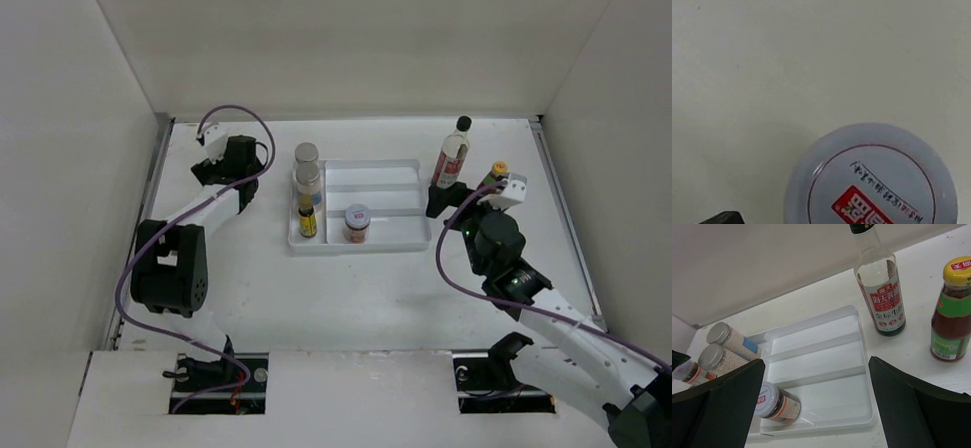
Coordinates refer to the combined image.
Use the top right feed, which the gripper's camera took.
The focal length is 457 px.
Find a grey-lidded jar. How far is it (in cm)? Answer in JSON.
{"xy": [872, 209], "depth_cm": 15.8}
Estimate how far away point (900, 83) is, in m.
0.266
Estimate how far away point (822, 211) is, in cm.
15.7
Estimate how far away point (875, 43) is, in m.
0.268
